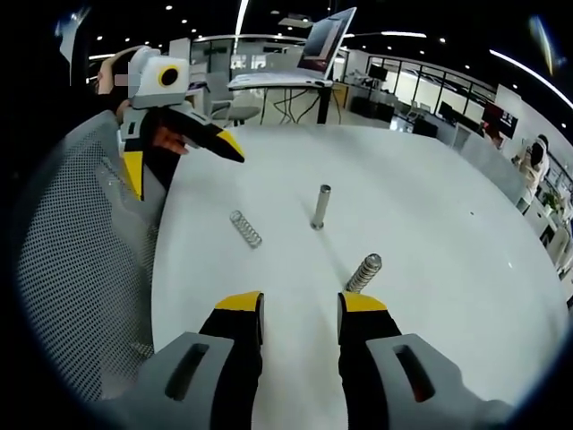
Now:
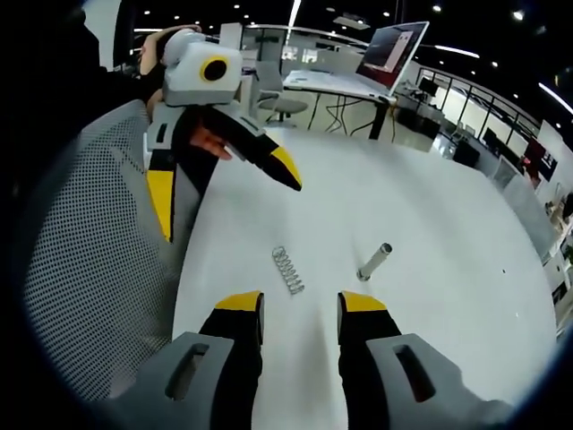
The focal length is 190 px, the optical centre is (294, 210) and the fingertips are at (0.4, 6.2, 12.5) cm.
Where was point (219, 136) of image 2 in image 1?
[176, 133]
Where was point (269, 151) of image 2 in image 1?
[215, 134]
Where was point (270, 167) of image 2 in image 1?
[218, 147]
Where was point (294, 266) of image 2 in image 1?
[251, 226]
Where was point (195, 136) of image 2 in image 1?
[157, 137]
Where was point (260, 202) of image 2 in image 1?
[217, 184]
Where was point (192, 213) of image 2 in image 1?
[160, 207]
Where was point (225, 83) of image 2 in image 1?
[177, 87]
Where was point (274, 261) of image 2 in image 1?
[233, 225]
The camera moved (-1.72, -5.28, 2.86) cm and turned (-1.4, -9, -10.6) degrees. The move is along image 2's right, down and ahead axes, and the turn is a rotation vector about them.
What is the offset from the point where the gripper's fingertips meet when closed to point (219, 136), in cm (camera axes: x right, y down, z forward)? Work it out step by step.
Same point in image 1: (176, 133)
Lens distortion: too large to triangulate
Depth ≈ 19.2 cm
Right of the camera ≈ -8.4 cm
Down from the camera ≈ -8.4 cm
From the fingertips = (right, down, depth) - fingertips = (-8.4, -8.4, 19.2) - (0.4, 6.2, 12.5) = (-8.8, -14.6, 6.7) cm
Between the fingers? no
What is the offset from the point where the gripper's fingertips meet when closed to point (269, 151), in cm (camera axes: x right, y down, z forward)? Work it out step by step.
Same point in image 1: (215, 134)
Lens distortion: too large to triangulate
Depth ≈ 18.2 cm
Right of the camera = (x - centre x) × depth / focal length = (269 - 294) × 18.2 / 190 = -2.4 cm
Down from the camera = (y - centre y) × depth / focal length = (151 - 210) × 18.2 / 190 = -5.7 cm
From the fingertips = (right, down, depth) - fingertips = (-2.4, -5.7, 18.2) - (0.4, 6.2, 12.5) = (-2.8, -11.9, 5.7) cm
Between the fingers? no
